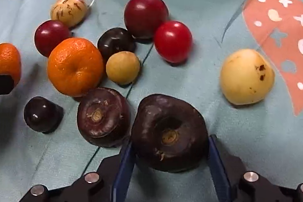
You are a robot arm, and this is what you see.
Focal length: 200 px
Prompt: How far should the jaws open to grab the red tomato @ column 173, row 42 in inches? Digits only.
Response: 1.2

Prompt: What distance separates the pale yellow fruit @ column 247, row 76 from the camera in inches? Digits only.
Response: 4.3

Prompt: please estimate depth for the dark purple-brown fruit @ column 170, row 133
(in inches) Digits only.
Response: 4.4

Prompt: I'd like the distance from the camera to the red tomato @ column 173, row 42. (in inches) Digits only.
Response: 5.5

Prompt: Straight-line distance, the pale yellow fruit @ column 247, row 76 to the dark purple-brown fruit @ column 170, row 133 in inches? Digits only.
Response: 2.2

